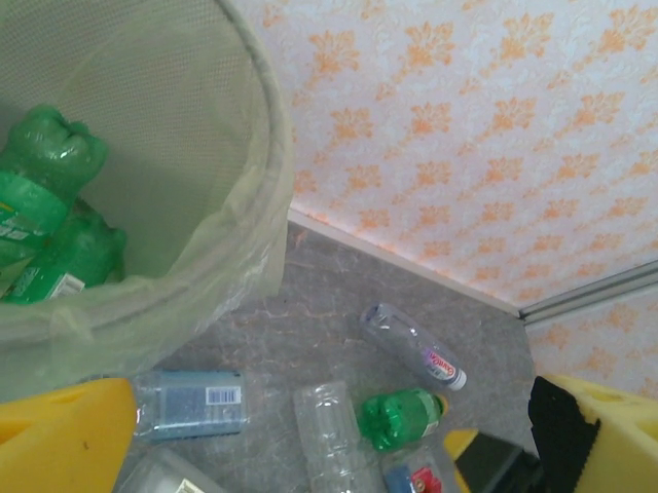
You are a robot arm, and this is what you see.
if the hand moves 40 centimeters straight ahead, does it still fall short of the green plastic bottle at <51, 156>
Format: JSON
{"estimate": false}
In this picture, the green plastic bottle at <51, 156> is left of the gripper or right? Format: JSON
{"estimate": "left"}
